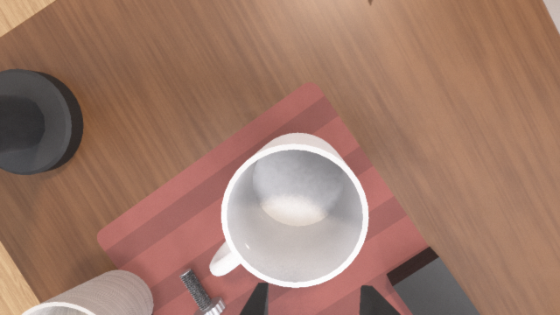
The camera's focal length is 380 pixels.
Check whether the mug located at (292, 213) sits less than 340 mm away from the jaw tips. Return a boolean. true
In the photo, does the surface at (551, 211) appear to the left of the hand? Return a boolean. false
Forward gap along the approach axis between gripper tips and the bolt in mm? 191
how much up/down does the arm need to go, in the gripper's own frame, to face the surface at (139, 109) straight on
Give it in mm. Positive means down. -53
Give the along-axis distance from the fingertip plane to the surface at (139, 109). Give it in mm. 219
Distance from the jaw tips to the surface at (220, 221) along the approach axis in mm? 211
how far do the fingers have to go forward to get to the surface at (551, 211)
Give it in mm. 199
